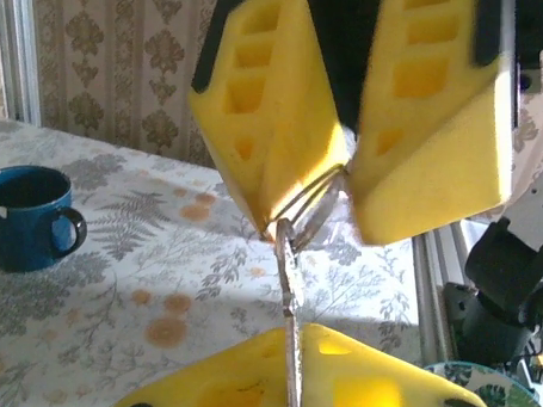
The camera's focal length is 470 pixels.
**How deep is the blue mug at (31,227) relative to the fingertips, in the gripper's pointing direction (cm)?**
32.0 cm

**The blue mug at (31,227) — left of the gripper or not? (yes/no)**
yes

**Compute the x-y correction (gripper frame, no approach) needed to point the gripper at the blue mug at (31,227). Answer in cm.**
25.8 cm left; 17.0 cm down

